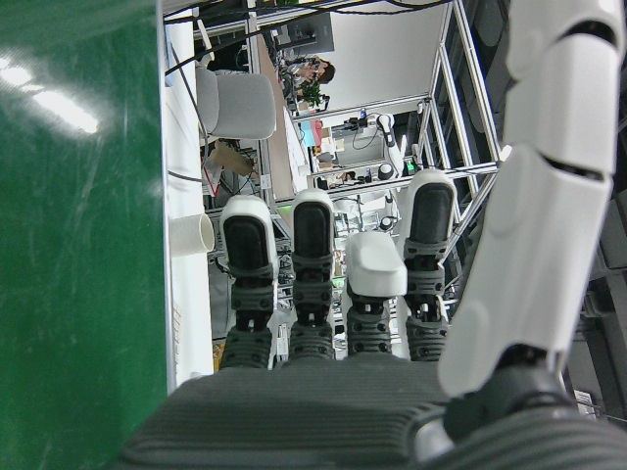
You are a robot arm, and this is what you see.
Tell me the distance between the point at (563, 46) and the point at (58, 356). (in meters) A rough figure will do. Best guess: 0.22m.
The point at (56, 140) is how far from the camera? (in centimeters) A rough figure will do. Maybe 22cm.
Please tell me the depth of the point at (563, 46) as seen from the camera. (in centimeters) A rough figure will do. Roughly 10cm.
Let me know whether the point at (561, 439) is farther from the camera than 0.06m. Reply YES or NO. YES
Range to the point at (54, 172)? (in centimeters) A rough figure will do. I'd estimate 22cm.
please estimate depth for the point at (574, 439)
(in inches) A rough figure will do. Approximately 3in.
